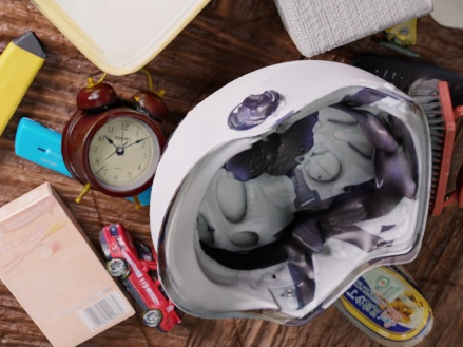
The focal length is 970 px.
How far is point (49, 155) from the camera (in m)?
0.85
